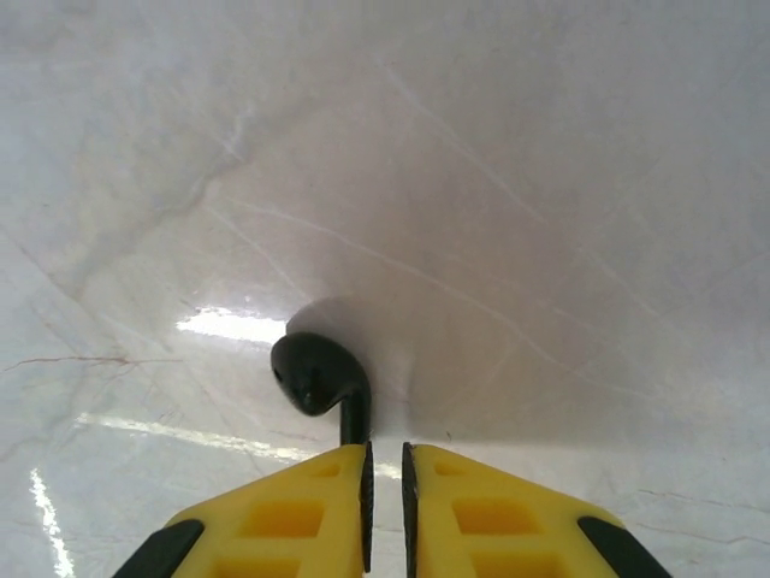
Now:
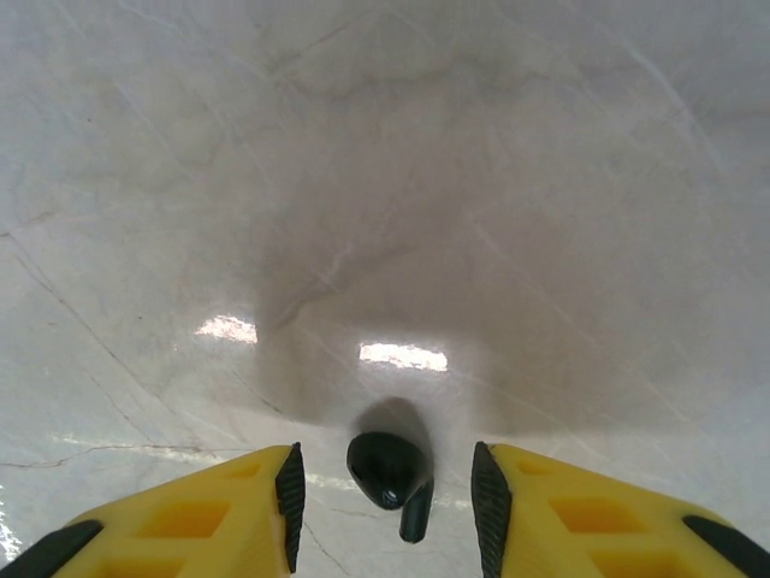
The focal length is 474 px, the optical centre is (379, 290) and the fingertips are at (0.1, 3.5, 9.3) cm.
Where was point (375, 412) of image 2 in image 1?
[302, 310]
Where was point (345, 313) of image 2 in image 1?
[256, 189]
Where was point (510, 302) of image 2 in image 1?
[436, 168]
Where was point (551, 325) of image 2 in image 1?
[486, 195]
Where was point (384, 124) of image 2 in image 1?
out of view
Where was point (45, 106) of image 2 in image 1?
out of view
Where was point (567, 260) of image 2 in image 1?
[495, 109]
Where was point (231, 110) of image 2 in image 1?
out of view
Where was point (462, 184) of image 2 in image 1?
[364, 19]
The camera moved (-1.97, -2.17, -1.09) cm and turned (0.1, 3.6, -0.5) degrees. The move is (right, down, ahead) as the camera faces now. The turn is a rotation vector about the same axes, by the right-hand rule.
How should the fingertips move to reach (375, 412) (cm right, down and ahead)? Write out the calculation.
Match in image 1: (302, 310)
Lens distortion: small
Without the rotation = (302, 310) rotated by (-0.1, -3.6, 0.5) degrees = (271, 310)
Shift in x = 271 − 375 = -104 px
Pixels from centre = 271 − 379 = -108 px
Depth = (focal length × move right − pixels from centre × move ahead) ÷ shift = (474 × (-1.97) − (-108) × (-1.09)) ÷ (-104) = (-933.78 − 117.72) ÷ (-104) = -1051.5 ÷ (-104) = 10.1 cm
Right of the camera = (x − centre x) × depth ÷ focal length = (375 − 379) × 10.1 ÷ 474 = -0.1 cm
Down from the camera = (y − centre y) × depth ÷ focal length = (412 − 290) × 10.1 ÷ 474 = 2.6 cm
Offset = (right, down, depth) − fingertips = (-0.1, 2.6, 10.1) − (0.1, 3.5, 9.3) = (-0.2, -0.9, 0.8) cm
Would closing now pinch that exact spot? maybe
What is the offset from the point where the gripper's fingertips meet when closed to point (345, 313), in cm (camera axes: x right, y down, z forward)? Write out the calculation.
Match in image 1: (256, 189)
Lens distortion: small
Without the rotation = (256, 189) rotated by (-0.1, -3.6, 0.5) degrees = (225, 187)
Shift in y = 187 − 313 = -126 px
Pixels from centre = 187 − 290 = -103 px
Depth = (focal length × move down − pixels from centre × move ahead) ÷ shift = (474 × (-2.17) − (-103) × (-1.09)) ÷ (-126) = (-1028.58 − 112.27) ÷ (-126) = -1140.85 ÷ (-126) = 9.1 cm
Right of the camera = (x − centre x) × depth ÷ focal length = (345 − 379) × 9.1 ÷ 474 = -0.7 cm
Down from the camera = (y − centre y) × depth ÷ focal length = (313 − 290) × 9.1 ÷ 474 = 0.4 cm
Offset = (right, down, depth) − fingertips = (-0.7, 0.4, 9.1) − (0.1, 3.5, 9.3) = (-0.8, -3.1, -0.2) cm
Would closing now pinch that exact spot? no
